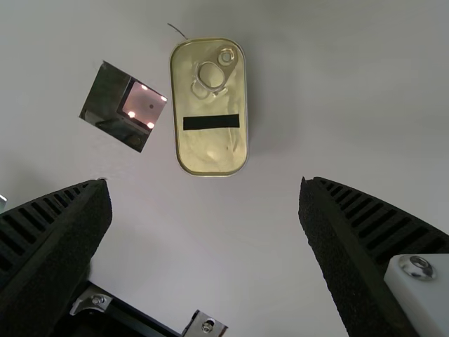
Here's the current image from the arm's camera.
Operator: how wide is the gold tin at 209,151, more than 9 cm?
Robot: No.
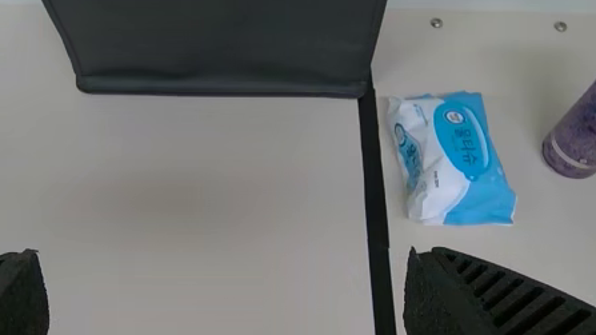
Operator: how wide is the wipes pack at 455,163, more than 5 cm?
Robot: Yes.
